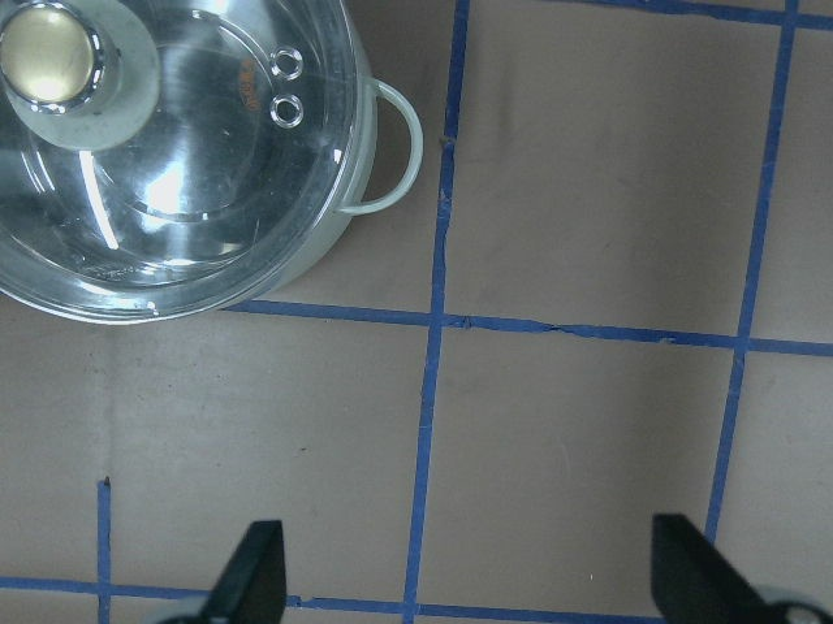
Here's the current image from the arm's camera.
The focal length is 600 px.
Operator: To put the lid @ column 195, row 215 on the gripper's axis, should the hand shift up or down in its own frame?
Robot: up
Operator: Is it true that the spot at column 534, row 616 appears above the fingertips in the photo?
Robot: no
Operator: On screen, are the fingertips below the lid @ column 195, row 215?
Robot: yes
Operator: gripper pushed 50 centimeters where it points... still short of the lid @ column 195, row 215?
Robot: no
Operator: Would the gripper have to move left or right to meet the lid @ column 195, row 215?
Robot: left
